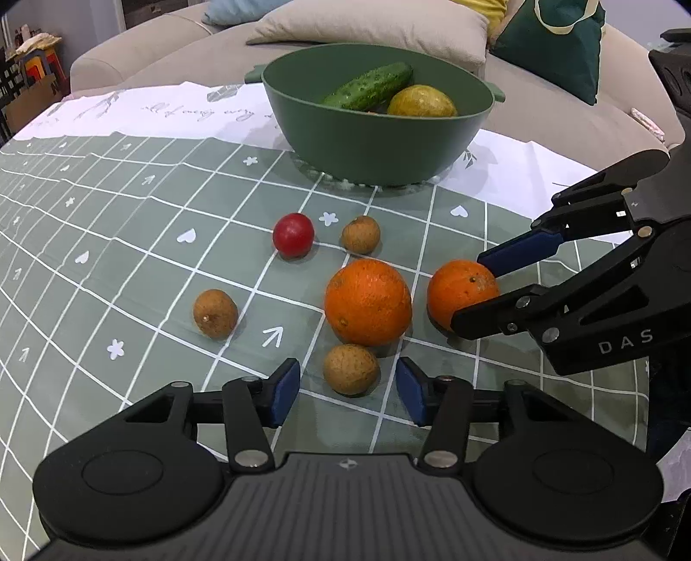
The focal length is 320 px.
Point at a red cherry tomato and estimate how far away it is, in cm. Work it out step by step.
Position in the image: (293, 232)
Endpoints: (293, 212), (293, 258)
Apparent size = 258 - 212 = 46 px
True size ≈ 2.9 cm
Distance from the camera = focal length · true size / apparent size = 320 · 2.9 / 46 = 20.2 cm
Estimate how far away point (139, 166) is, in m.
0.269
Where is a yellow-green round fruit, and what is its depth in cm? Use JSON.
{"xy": [418, 100], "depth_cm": 24.6}
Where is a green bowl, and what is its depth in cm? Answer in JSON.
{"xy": [370, 149], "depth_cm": 19.6}
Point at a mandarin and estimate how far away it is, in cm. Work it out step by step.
Position in the image: (368, 308)
Endpoints: (324, 302), (411, 302)
Apparent size = 411 - 324 = 87 px
True size ≈ 4.4 cm
Distance from the camera = focal length · true size / apparent size = 320 · 4.4 / 87 = 16.2 cm
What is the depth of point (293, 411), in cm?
15.7
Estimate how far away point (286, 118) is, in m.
0.200
